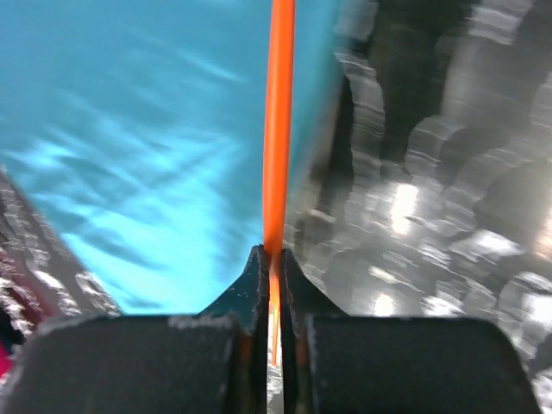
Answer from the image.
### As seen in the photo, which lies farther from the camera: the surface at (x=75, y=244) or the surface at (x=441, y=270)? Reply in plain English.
That would be the surface at (x=75, y=244).

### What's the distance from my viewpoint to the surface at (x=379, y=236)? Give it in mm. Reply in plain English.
That's 175 mm.

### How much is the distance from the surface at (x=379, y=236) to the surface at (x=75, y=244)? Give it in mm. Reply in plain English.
About 229 mm.

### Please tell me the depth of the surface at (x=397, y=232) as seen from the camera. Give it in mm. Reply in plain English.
Somewhere near 171 mm.

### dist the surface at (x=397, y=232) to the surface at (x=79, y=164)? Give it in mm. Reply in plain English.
About 199 mm apart.

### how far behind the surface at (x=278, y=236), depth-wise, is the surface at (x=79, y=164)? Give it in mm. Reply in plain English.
83 mm behind.

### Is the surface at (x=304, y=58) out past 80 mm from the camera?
yes

